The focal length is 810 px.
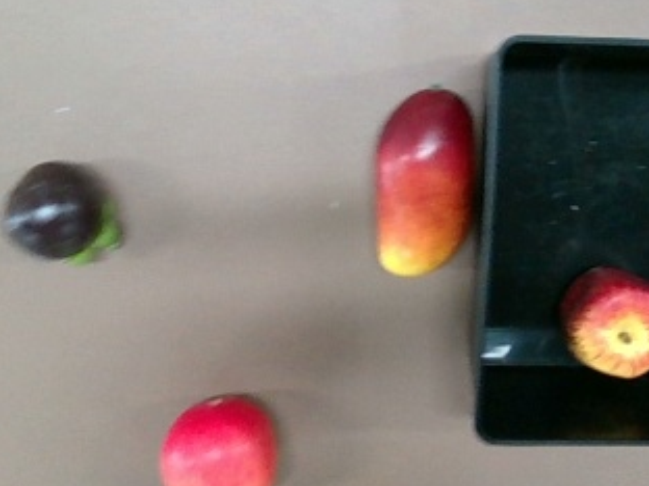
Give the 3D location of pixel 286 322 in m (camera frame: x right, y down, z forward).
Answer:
(-0.026, 0.056, 0.573)

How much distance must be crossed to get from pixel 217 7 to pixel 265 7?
0.101 ft

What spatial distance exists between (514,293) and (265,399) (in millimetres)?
195

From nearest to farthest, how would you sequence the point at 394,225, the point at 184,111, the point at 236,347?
the point at 394,225 → the point at 184,111 → the point at 236,347

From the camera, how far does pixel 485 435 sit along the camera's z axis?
481 millimetres

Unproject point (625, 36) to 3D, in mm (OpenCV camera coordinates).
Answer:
(198, -136, 515)

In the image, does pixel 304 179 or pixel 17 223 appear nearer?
pixel 17 223

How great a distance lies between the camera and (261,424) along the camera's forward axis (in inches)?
21.90

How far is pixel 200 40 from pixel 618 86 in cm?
27.7

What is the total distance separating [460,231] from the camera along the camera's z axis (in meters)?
0.51

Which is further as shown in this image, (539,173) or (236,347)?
(236,347)

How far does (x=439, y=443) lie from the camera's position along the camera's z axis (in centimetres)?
59.3

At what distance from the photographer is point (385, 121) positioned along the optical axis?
517 mm

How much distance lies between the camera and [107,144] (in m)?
0.55

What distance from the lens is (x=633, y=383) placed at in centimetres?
55.1

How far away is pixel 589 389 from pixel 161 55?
36.4 centimetres

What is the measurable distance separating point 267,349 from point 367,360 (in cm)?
7.1

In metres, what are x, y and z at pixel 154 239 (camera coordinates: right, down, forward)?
(-0.115, -0.002, 0.562)

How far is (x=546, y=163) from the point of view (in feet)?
1.76

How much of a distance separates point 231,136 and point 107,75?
0.09m

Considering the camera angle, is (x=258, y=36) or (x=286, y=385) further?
(x=286, y=385)

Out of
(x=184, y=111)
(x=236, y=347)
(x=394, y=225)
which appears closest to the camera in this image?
(x=394, y=225)

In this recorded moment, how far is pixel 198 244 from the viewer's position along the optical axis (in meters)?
0.56
